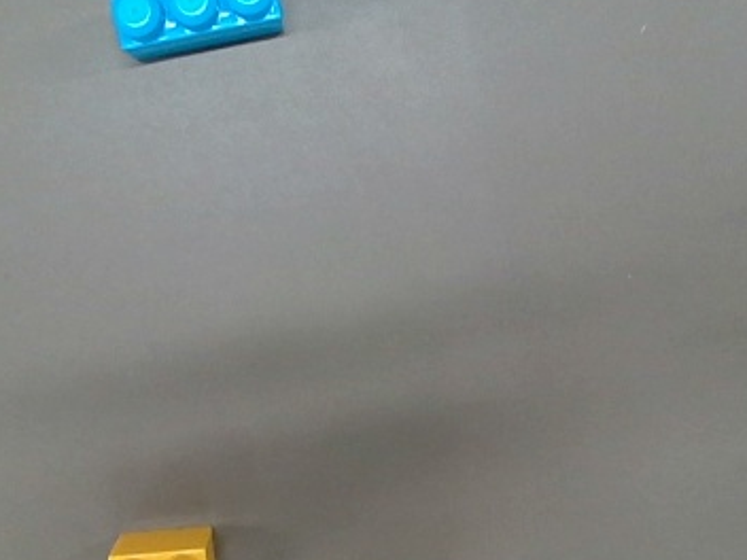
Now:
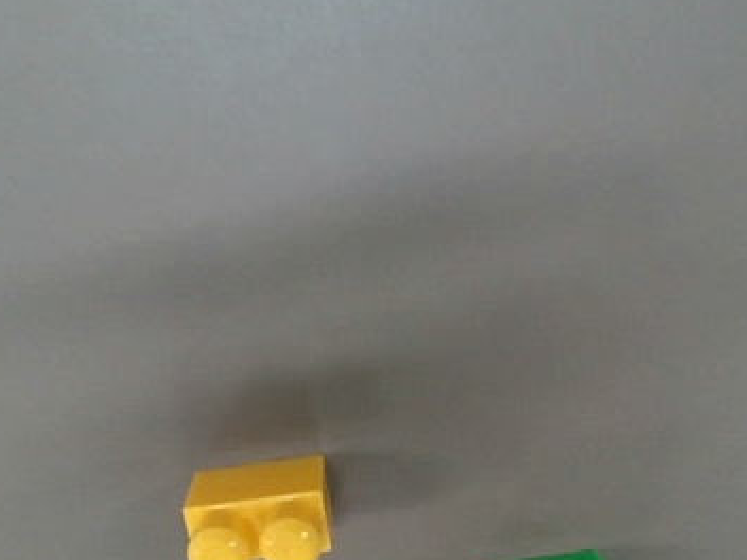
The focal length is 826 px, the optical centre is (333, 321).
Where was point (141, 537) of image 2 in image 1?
out of view
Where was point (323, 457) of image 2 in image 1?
[212, 527]
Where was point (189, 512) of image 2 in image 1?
[113, 559]
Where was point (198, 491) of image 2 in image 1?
[120, 546]
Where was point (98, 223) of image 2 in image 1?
[68, 356]
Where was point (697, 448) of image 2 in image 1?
[473, 535]
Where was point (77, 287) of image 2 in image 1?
[49, 398]
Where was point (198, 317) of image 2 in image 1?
[131, 423]
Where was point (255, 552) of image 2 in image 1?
out of view
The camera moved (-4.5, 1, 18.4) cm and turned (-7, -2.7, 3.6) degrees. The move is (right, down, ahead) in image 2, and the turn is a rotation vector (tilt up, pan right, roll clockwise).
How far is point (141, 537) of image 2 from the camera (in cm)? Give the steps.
In image 1: out of view, so can't triangulate
Depth by eye: about 41.0 cm
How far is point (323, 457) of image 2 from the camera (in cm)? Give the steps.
In image 1: (212, 527)
Lens distortion: small
Corrected for the turn = (212, 527) rotated by (7, 2.7, -3.6) degrees = (263, 427)
Shift in x = 263 - 323 = -60 px
Pixels from centre = 263 - 333 = -70 px
Depth = (focal length * move right - pixels from centre * move ahead) / shift = (826 * (-4.5) - (-70) * 18.4) / (-60) = (-3717 - (-1288)) / (-60) = -2429 / (-60) = 40.5 cm
